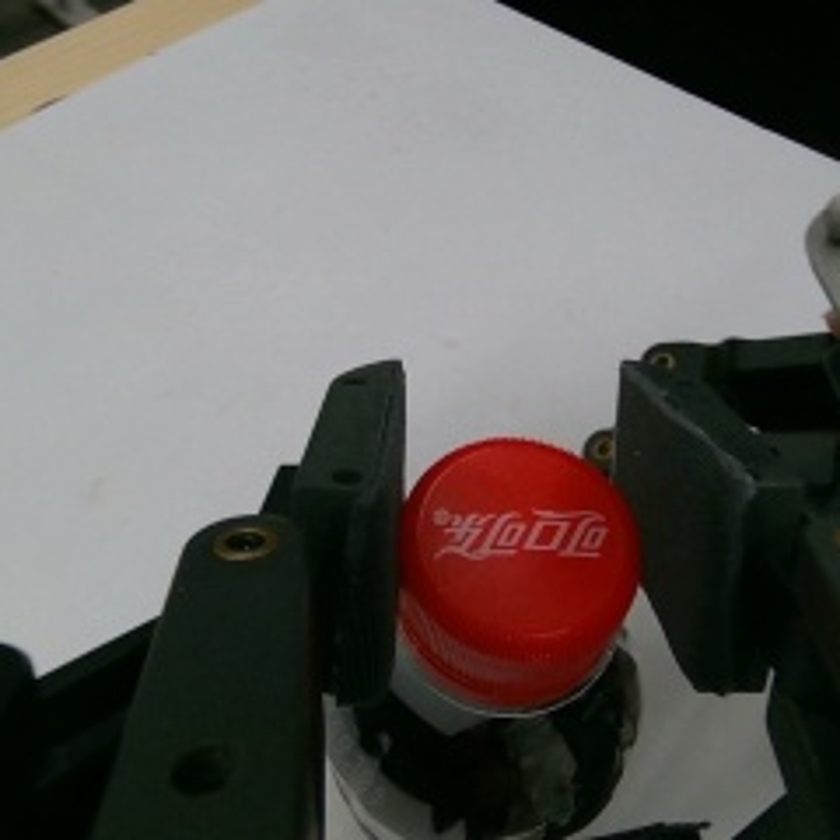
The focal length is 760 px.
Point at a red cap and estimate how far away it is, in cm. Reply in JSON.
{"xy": [516, 519], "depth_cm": 9.0}
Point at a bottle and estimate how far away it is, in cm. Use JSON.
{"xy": [481, 754], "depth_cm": 11.0}
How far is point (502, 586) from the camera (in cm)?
8.6
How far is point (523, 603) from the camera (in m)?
0.085
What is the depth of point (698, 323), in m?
0.351
